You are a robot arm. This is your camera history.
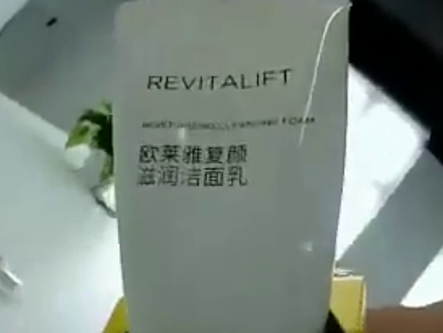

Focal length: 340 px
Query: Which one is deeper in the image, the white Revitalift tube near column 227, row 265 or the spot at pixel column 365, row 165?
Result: spot at pixel column 365, row 165
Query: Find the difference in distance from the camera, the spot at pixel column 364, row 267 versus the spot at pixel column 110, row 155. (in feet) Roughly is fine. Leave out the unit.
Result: 4
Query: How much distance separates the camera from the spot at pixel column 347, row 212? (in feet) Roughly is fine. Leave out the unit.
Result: 8
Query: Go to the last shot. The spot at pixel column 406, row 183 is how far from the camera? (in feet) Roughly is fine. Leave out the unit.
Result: 8
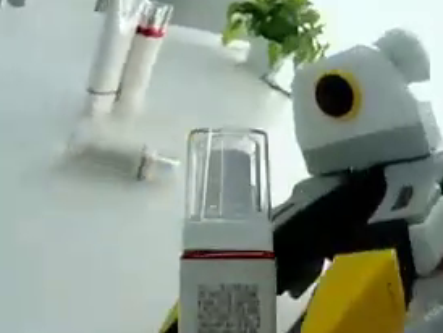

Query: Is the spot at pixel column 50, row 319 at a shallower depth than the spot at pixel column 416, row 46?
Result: No.
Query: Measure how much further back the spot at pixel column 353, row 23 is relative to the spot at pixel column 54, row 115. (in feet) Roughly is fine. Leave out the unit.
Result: 6
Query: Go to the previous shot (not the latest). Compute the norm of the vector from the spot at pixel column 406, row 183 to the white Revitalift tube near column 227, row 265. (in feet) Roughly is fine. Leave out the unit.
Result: 10
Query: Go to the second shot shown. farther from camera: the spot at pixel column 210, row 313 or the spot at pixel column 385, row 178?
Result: spot at pixel column 385, row 178
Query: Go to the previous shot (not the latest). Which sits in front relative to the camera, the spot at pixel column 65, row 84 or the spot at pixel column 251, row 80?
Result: spot at pixel column 251, row 80
